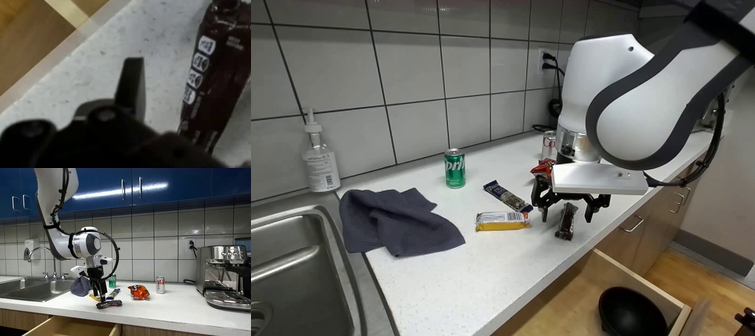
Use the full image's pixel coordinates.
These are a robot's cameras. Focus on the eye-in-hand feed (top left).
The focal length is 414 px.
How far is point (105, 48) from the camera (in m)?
0.21
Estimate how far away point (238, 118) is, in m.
0.23
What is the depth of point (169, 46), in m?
0.21
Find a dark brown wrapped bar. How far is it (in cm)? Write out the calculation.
Position in the image: (228, 63)
Endpoints: (193, 51), (248, 84)
Span in pixels = √((248 − 193)² + (84 − 51)²) = 64 px
True span ≈ 2.9 cm
Distance from the camera = focal length × true span / span in pixels = 414 × 2.9 / 64 = 18.8 cm
